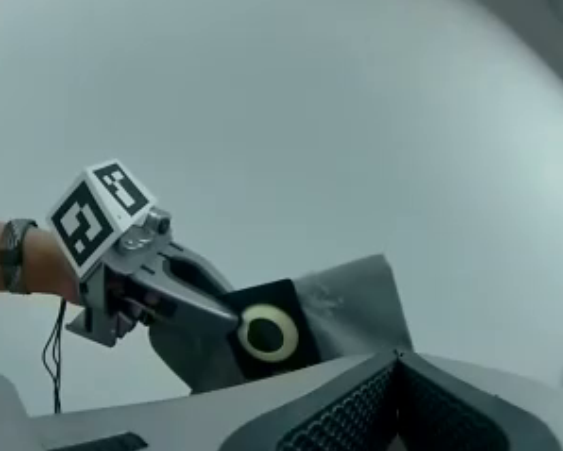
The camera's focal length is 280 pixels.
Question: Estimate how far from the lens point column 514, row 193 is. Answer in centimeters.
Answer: 70.4 centimeters.

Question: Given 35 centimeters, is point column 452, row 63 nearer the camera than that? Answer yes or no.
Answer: no

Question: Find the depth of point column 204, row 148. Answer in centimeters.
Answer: About 62.2 centimeters from the camera.

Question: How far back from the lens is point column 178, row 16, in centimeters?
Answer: 60.0 centimeters from the camera.

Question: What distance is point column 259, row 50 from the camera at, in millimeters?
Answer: Close to 620 millimeters.

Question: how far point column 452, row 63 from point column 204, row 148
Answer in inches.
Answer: approx 28.3 inches

